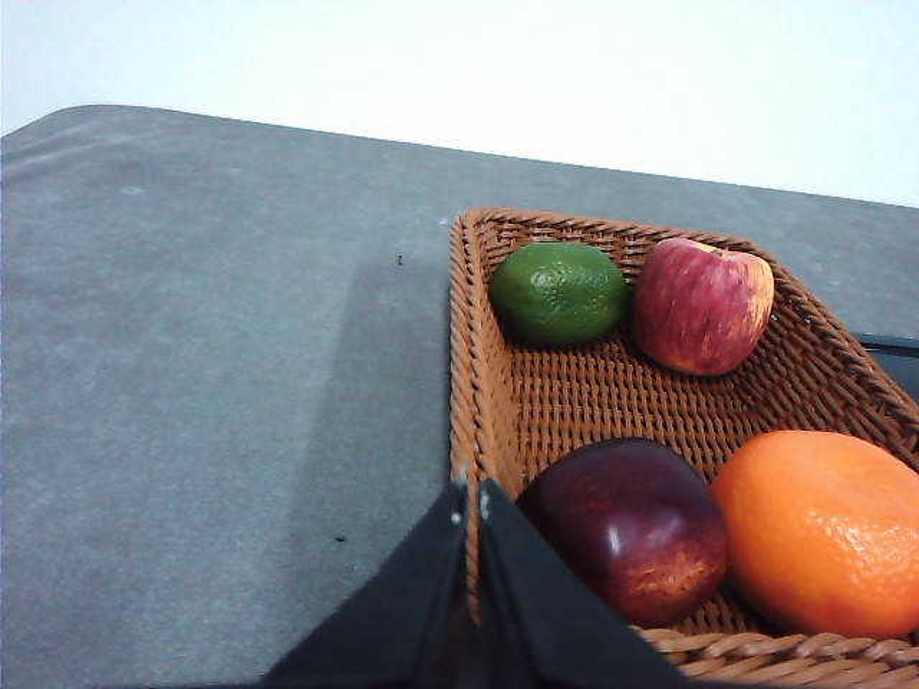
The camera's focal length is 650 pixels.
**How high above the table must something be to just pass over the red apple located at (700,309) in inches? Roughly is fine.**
about 3 inches

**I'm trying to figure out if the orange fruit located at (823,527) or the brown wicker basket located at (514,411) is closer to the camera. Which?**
the orange fruit

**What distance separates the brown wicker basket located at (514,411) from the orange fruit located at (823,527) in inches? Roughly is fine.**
about 6 inches

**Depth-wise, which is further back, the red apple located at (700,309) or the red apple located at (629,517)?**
the red apple located at (700,309)

